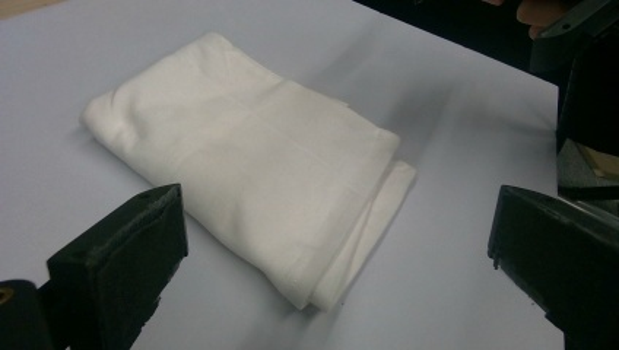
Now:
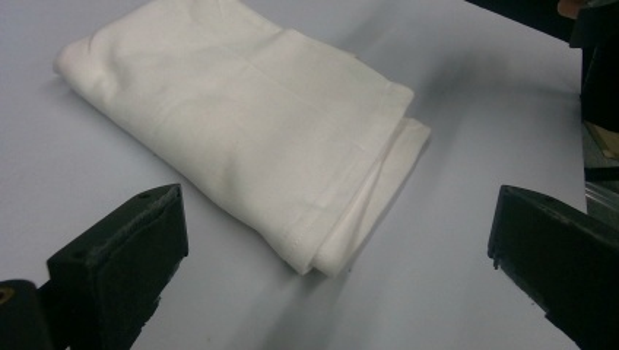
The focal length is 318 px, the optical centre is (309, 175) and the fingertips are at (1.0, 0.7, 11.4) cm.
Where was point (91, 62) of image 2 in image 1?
[113, 115]
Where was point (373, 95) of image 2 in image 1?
[363, 141]
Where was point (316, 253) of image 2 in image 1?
[312, 290]
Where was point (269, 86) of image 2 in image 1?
[270, 134]
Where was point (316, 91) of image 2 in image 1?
[312, 138]
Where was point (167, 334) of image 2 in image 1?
out of view
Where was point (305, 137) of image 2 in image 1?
[303, 182]
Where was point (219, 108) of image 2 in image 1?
[226, 157]
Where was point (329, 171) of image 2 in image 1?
[324, 213]
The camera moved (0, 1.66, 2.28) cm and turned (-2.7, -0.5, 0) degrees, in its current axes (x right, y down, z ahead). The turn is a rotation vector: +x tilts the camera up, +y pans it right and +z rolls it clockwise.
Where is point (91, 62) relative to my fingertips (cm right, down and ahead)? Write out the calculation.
Match in image 1: (113, 115)
Lens distortion: small
With the camera's turn undone = (113, 115) rotated by (2.7, 0.5, 0) degrees = (115, 100)
Disparity in y = 100 − 62 = 38 px
Pixels from centre = 100 − 175 = -75 px
Depth = (focal length × move down − pixels from centre × move ahead) / disparity = (318 × 1.66 − (-75) × 2.28) / 38 = (527.88 − (-171)) / 38 = 698.88 / 38 = 18.4 cm
Right of the camera = (x − centre x) × depth / focal length = (91 − 309) × 18.4 / 318 = -12.6 cm
Down from the camera = (y − centre y) × depth / focal length = (62 − 175) × 18.4 / 318 = -6.5 cm
From the fingertips = (right, down, depth) − fingertips = (-12.6, -6.5, 18.4) − (1.0, 0.7, 11.4) = (-13.6, -7.2, 7.0) cm
Between the fingers? no
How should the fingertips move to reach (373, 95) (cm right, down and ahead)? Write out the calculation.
Match in image 1: (363, 141)
Lens distortion: small
With the camera's turn undone = (363, 141) rotated by (2.7, 0.5, 0) degrees = (366, 126)
Disparity in y = 126 − 95 = 31 px
Pixels from centre = 126 − 175 = -49 px
Depth = (focal length × move down − pixels from centre × move ahead) / disparity = (318 × 1.66 − (-49) × 2.28) / 31 = (527.88 − (-111.72)) / 31 = 639.6 / 31 = 20.6 cm
Right of the camera = (x − centre x) × depth / focal length = (373 − 309) × 20.6 / 318 = 4.1 cm
Down from the camera = (y − centre y) × depth / focal length = (95 − 175) × 20.6 / 318 = -5.2 cm
From the fingertips = (right, down, depth) − fingertips = (4.1, -5.2, 20.6) − (1.0, 0.7, 11.4) = (3.1, -5.9, 9.2) cm
Between the fingers? no
